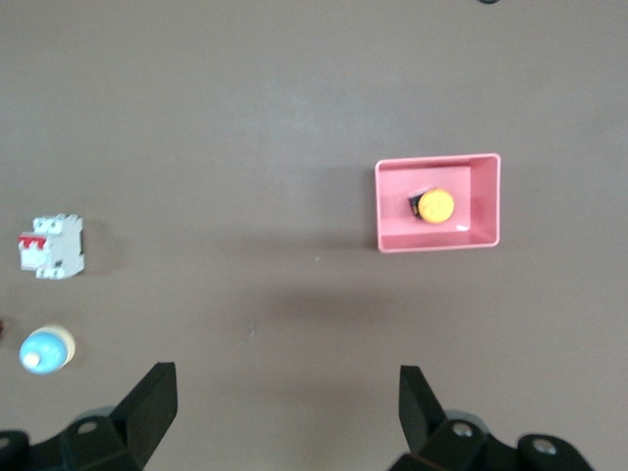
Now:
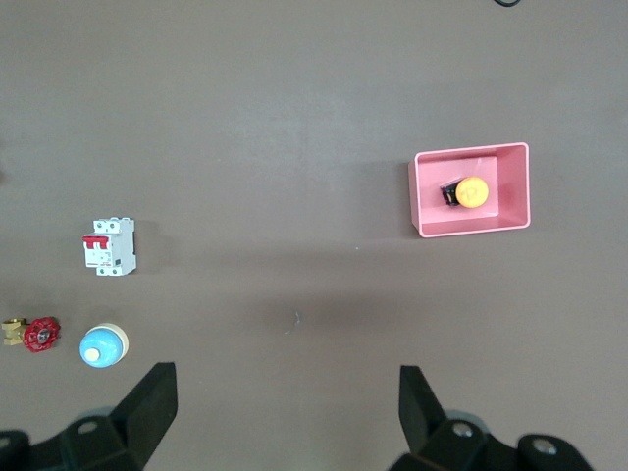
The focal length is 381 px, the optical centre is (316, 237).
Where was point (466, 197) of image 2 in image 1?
[429, 211]
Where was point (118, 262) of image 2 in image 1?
[58, 264]
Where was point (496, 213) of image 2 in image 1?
[467, 227]
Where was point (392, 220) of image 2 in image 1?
[355, 230]
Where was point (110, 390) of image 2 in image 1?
[54, 395]
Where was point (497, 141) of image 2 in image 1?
[468, 151]
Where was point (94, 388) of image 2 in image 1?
[38, 392]
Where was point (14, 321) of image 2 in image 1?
out of view
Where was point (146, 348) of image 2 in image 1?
[94, 353]
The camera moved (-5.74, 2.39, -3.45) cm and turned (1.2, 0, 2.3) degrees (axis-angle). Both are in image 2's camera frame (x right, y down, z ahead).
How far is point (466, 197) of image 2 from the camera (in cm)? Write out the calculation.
Same point in image 1: (429, 211)
Lens distortion: small
Without the rotation = (429, 211) rotated by (-1.2, 0, -2.3) degrees = (428, 214)
Parallax in x = 428 - 466 = -38 px
Pixels from centre = 428 - 316 = 112 px
Depth = (focal length * move right - pixels from centre * move ahead) / parallax = (381 * (-5.74) - 112 * (-3.45)) / (-38) = (-2186.94 - (-386.4)) / (-38) = -1800.54 / (-38) = 47.4 cm
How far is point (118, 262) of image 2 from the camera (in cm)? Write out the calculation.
Same point in image 1: (58, 264)
Lens distortion: small
Without the rotation = (58, 264) rotated by (-1.2, 0, -2.3) degrees = (59, 282)
Parallax in x = 59 - 118 = -59 px
Pixels from centre = 59 - 316 = -257 px
Depth = (focal length * move right - pixels from centre * move ahead) / parallax = (381 * (-5.74) - (-257) * (-3.45)) / (-59) = (-2186.94 - 886.65) / (-59) = -3073.59 / (-59) = 52.1 cm
